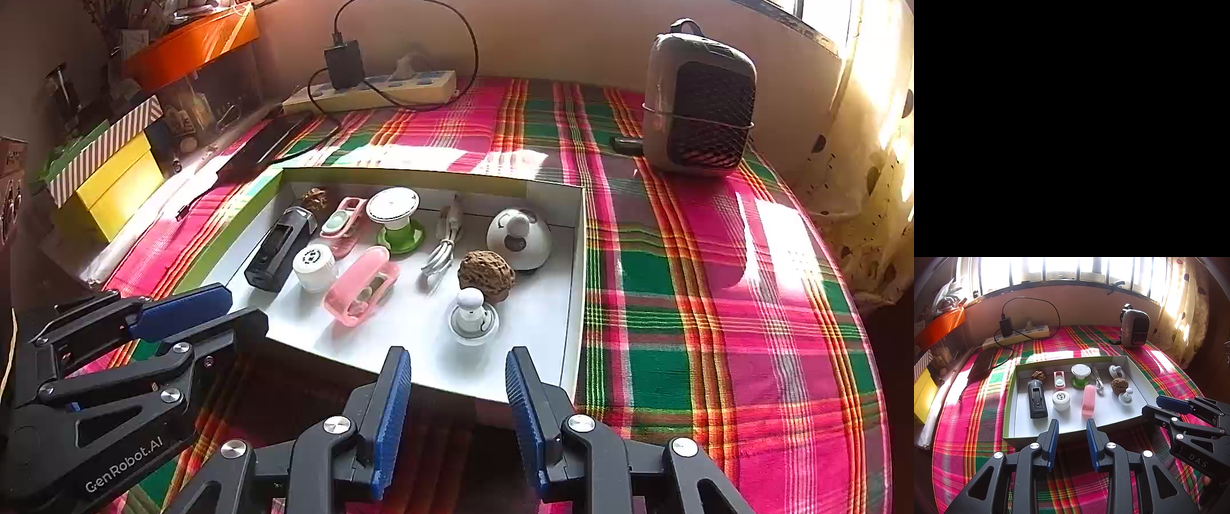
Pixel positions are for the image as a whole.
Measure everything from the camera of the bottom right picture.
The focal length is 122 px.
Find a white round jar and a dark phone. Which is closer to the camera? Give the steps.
White round jar: pixel (1061, 400), depth: about 18.1 cm
Dark phone: pixel (983, 363), depth: about 26.7 cm
Comparison: 18.1 < 26.7
Closer: white round jar
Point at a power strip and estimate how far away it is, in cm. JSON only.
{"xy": [1016, 336], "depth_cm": 36.0}
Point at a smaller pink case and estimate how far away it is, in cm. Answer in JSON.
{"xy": [1059, 380], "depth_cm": 20.5}
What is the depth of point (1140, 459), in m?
0.063
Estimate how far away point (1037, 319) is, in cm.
44.5
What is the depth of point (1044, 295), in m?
0.372
